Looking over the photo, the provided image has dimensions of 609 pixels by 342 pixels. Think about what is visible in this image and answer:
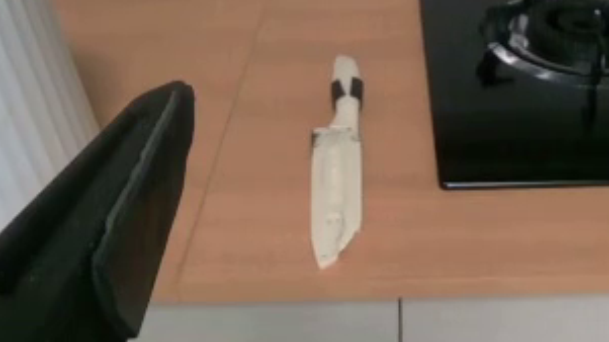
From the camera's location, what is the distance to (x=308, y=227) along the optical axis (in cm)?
50.2

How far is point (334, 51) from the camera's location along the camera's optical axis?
0.686 meters

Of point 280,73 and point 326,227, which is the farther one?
point 280,73

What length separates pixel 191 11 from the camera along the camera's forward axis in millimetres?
790

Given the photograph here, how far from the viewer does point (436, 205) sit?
1.648 ft

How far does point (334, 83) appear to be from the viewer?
0.609 metres

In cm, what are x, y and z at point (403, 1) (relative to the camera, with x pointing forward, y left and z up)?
(75.9, -11.8, 20.0)

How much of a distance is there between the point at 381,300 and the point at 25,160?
0.865 feet

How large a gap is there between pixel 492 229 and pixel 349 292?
0.381ft

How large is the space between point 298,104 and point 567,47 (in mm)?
266

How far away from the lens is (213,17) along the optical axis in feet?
2.528

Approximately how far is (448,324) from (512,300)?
5.1 centimetres

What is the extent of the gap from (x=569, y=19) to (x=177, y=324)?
467 mm

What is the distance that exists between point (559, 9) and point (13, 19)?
50.2 cm

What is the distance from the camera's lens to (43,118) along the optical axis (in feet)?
1.615

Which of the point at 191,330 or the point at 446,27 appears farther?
the point at 446,27

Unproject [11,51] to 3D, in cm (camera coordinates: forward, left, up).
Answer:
(45.4, 18.8, 7.9)

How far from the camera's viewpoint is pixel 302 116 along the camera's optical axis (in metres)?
0.606

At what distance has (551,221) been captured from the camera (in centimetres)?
47.5

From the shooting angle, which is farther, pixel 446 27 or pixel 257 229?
pixel 446 27

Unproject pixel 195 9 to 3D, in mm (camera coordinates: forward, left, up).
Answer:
(794, 126, 192)
